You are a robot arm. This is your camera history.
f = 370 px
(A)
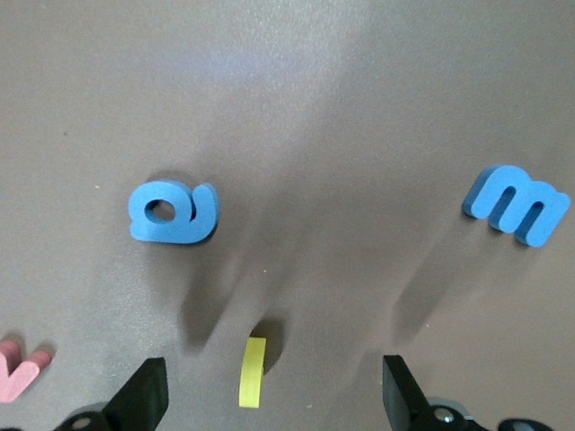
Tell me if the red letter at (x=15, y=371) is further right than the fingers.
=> No.
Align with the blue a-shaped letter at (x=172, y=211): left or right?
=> Left.
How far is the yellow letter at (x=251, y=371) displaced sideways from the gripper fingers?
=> 8 mm left.
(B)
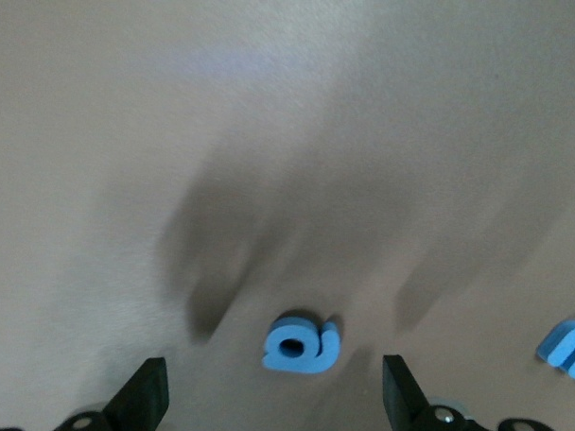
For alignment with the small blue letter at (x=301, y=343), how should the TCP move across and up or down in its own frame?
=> 12 mm right, then 7 mm up.
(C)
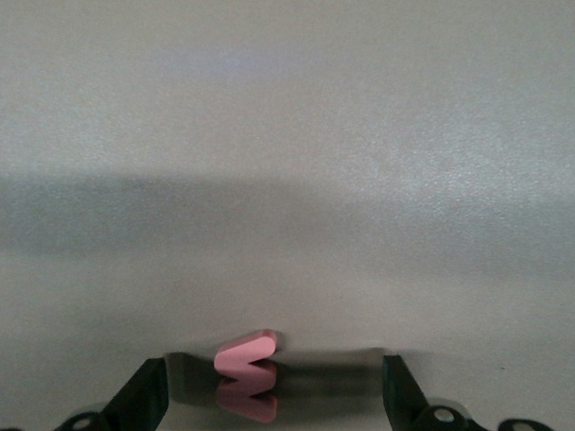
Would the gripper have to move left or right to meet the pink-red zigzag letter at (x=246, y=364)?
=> Left.
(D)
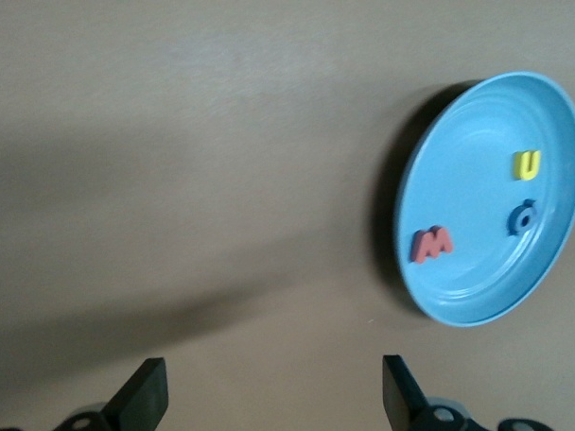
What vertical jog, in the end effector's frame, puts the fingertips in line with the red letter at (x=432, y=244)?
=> 34 mm up.
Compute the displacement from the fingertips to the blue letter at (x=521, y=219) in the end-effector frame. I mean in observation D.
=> 202 mm right, then 51 mm up, then 152 mm forward.
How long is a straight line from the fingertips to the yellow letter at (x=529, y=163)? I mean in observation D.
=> Roughly 268 mm.
